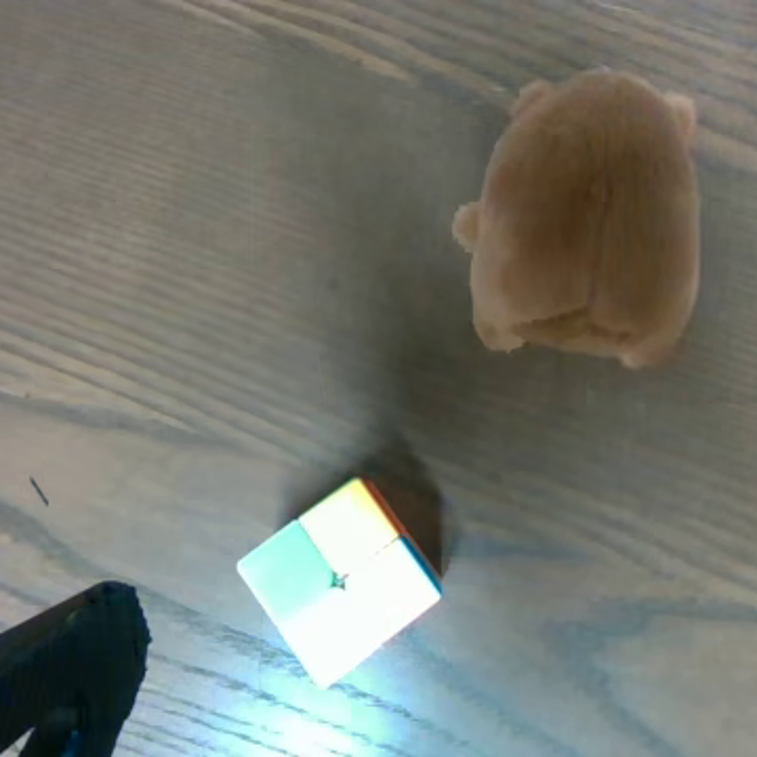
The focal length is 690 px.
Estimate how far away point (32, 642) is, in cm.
7.6
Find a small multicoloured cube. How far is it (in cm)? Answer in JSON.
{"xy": [337, 575], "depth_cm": 22.3}
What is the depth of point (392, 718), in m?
0.265
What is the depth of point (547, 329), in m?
0.244
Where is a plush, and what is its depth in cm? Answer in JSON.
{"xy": [575, 232], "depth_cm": 22.5}
